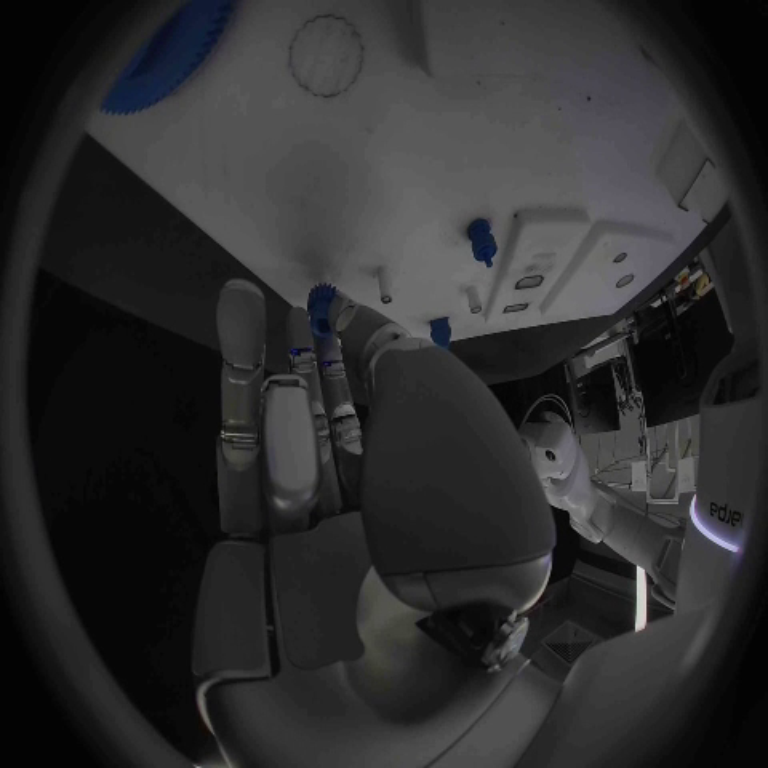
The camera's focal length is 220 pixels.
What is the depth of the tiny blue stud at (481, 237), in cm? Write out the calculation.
Physical span ≈ 2.3 cm
Edge pixels: (476, 219), (489, 265)
Span in pixels = √((489 − 476)² + (265 − 219)²) = 48 px
Distance from the camera = focal length × physical span ÷ span in pixels = 220 × 2.3 ÷ 48 = 10.5 cm
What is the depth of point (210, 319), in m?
0.153
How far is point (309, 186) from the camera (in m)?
0.076
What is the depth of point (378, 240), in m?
0.113
